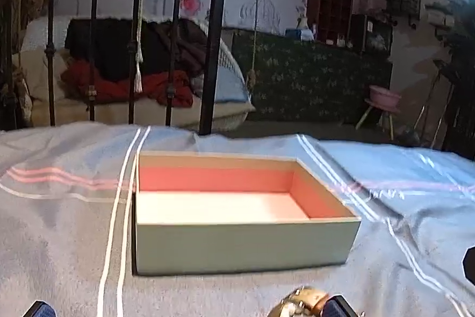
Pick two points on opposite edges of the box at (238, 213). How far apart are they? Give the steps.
Actual size ≈ 22.1 cm
Opposite edges: (134, 213), (353, 213)
Size in pixels = 353 − 134 = 219 px
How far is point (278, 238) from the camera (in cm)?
26.3
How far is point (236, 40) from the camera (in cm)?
222.2
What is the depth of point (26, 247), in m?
0.259
